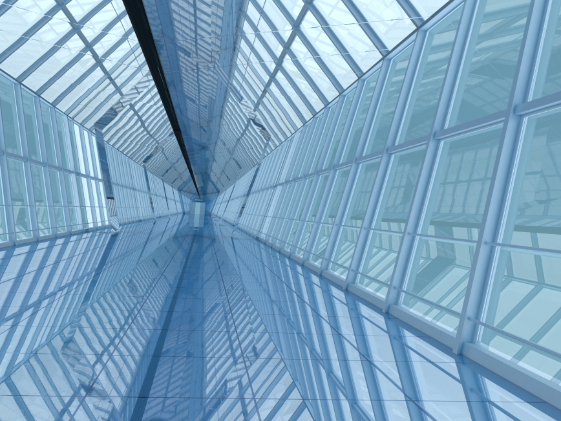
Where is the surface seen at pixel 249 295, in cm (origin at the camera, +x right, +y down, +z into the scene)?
(-42, 110, 813)

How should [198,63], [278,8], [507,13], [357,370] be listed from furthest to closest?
[507,13]
[198,63]
[278,8]
[357,370]

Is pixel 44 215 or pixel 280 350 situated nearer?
pixel 280 350

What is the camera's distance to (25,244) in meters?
14.9

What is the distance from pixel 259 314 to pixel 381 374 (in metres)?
2.37

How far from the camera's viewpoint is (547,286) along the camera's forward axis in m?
37.3

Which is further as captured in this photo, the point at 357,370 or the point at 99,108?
the point at 99,108

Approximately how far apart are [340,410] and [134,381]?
52.9 inches

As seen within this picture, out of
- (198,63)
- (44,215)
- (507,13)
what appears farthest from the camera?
(507,13)

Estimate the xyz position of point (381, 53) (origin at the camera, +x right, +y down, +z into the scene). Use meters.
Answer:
(2.12, -3.20, 11.10)

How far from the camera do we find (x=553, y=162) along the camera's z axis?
38.3 metres

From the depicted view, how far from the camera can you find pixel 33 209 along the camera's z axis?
16272 mm

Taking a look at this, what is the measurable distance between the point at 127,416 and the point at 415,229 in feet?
15.7

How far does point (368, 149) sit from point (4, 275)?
20540mm

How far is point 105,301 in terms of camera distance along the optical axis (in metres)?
6.97

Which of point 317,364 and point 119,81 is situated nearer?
point 317,364

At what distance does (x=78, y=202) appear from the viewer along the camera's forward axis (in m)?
22.2

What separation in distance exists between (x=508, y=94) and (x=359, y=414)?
125 feet

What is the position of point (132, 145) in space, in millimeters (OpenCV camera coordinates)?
(-7772, -3357, 28879)

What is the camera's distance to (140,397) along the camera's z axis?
12.2 feet

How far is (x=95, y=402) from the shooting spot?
359 centimetres

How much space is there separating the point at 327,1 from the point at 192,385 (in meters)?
5.34

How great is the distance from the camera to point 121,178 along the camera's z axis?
36.0m
